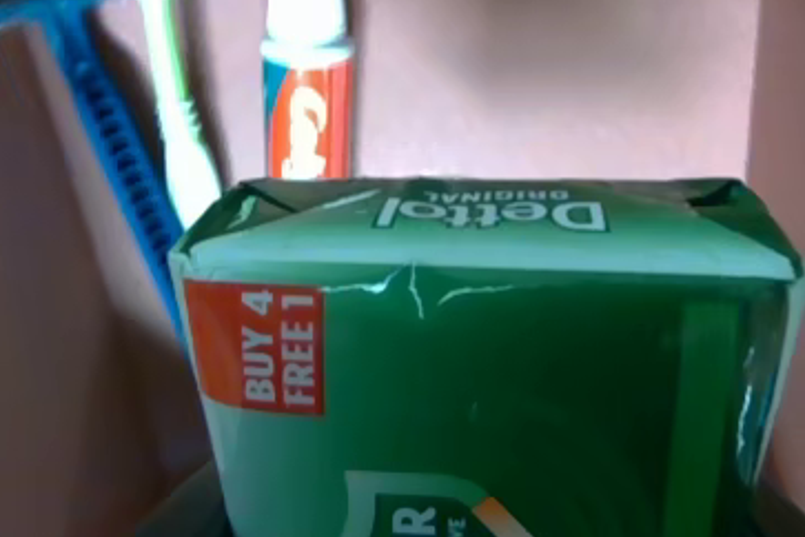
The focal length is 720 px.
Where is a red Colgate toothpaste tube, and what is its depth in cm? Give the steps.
Pixel: (304, 45)
Edges: (265, 64), (351, 64)
Size in the image = 351 − 265 = 86 px
Physical size ≈ 2.0 cm
Depth = focal length × physical size / size in the image = 720 × 2.0 / 86 = 16.7 cm
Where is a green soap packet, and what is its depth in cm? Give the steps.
Pixel: (493, 347)
Edges: (205, 400), (777, 400)
Size in the image = 777 − 205 = 572 px
Physical size ≈ 5.0 cm
Depth = focal length × physical size / size in the image = 720 × 5.0 / 572 = 6.3 cm
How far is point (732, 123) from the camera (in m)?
0.192
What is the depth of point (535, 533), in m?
0.065
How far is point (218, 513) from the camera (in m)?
0.069
